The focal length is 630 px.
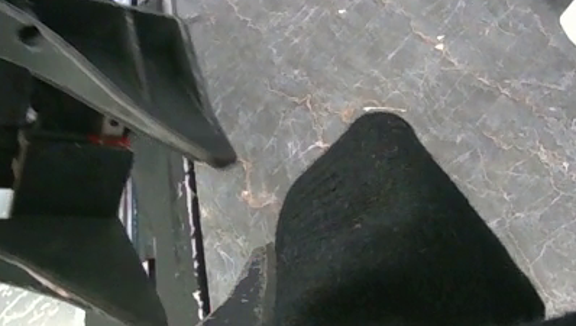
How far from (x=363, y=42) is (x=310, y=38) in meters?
0.058

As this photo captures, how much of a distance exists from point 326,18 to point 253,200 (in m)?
0.162

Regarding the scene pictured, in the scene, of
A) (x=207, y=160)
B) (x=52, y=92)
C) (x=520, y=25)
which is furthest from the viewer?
(x=520, y=25)

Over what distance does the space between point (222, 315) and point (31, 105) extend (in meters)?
0.186

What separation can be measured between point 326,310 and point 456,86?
11.91 inches

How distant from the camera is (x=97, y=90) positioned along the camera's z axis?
217 millimetres

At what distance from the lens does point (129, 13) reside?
0.248 meters

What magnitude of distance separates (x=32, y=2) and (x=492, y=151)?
236 mm

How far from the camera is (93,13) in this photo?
24.2 centimetres

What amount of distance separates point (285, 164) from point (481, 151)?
144 millimetres

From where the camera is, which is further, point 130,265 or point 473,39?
point 473,39

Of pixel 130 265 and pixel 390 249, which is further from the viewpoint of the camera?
pixel 130 265

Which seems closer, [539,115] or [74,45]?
[74,45]

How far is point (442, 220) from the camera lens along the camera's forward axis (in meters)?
0.103

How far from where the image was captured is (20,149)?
0.257m

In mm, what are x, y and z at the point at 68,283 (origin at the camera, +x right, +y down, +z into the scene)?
(-89, 49, 251)

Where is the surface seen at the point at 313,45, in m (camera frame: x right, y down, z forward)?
(0.020, -0.091, 0.489)

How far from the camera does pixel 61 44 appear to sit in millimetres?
219

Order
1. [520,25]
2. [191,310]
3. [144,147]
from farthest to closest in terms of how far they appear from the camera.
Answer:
[144,147] > [191,310] > [520,25]

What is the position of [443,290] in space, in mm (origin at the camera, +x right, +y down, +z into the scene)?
(24, 20, 96)

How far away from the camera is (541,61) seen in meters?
0.348

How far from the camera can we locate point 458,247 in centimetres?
10.1

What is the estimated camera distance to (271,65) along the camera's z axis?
20.11 inches
